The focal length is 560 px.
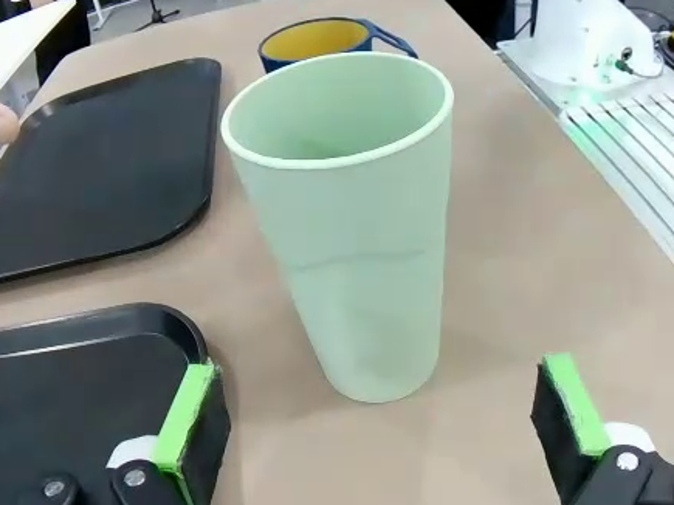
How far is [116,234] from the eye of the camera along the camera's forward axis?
0.429 meters

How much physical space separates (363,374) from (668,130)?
2.055 ft

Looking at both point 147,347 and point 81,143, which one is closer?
point 147,347

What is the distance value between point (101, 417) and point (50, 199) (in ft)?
0.890

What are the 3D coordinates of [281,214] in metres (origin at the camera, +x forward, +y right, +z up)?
(0.195, -0.020, 0.013)

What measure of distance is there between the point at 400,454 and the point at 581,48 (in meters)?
0.657

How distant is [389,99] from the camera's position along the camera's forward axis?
0.233m

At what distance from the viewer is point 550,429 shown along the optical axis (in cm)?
12.1

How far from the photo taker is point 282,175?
0.180 m

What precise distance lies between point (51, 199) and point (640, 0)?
346.6 centimetres

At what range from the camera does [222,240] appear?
0.406 meters

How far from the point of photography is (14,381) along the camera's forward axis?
0.331m

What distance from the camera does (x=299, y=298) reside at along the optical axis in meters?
0.239

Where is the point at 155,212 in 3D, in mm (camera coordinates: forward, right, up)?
(442, -149, 31)

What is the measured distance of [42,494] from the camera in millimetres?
88

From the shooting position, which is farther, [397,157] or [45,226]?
[45,226]

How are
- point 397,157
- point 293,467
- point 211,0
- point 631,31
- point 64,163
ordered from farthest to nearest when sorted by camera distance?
point 211,0 → point 631,31 → point 64,163 → point 293,467 → point 397,157

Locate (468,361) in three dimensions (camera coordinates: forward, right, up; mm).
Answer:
(299, 72, -61)

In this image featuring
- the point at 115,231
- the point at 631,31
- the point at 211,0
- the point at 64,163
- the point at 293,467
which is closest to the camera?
the point at 293,467

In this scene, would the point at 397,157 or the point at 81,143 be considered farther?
the point at 81,143

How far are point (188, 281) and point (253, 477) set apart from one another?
0.521 feet

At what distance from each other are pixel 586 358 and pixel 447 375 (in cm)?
7.9

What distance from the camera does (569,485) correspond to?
103mm
